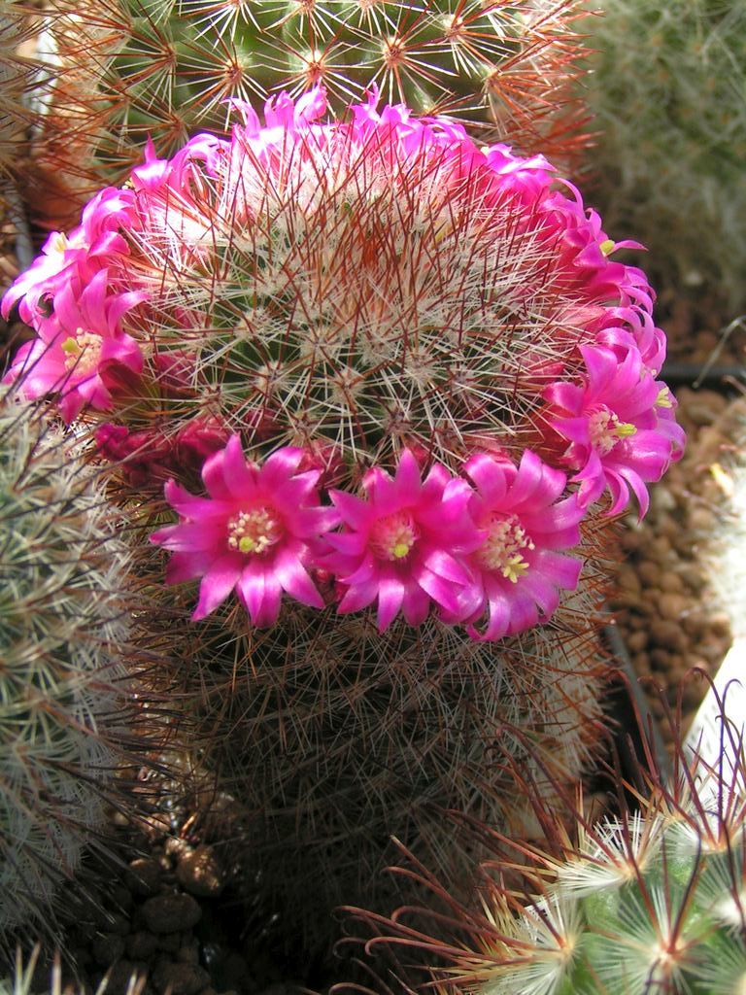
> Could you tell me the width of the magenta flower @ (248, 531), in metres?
0.021 metres.
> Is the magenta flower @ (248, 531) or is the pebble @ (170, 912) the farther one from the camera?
The pebble.
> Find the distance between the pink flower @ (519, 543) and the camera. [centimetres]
17.8 centimetres.
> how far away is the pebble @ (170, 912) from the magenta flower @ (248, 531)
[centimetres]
6.9 centimetres.
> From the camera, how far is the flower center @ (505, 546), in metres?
0.177 metres.
